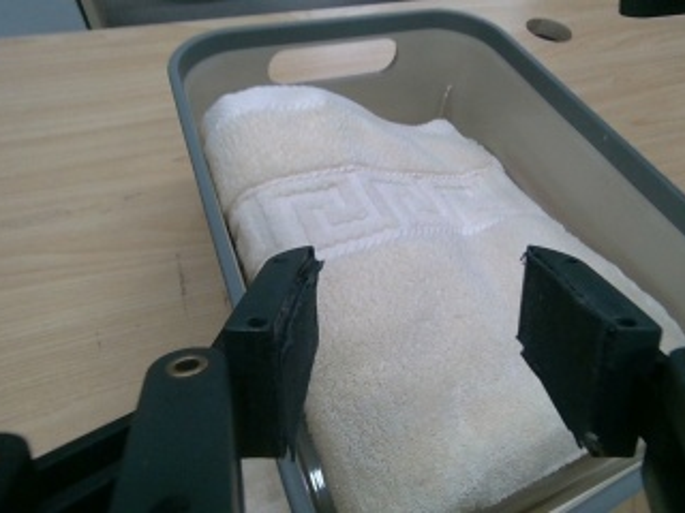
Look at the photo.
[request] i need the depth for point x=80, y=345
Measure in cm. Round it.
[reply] 23 cm.
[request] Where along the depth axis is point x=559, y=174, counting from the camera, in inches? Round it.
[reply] 10 in.
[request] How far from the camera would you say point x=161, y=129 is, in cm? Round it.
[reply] 33 cm.
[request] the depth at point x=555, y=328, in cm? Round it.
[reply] 8 cm.
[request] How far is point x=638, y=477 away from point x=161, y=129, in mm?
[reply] 329 mm.
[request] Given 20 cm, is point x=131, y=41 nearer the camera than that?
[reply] No.
